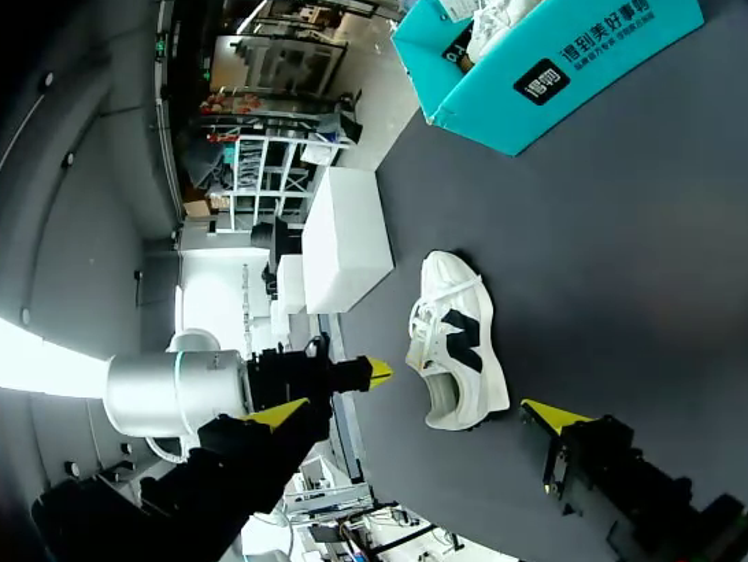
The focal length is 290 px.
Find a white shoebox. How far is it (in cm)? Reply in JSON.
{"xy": [345, 244], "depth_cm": 63.4}
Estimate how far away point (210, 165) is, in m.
2.481
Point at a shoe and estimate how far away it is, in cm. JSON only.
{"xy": [452, 354], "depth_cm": 39.5}
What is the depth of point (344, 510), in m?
1.870
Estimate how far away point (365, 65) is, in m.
2.796
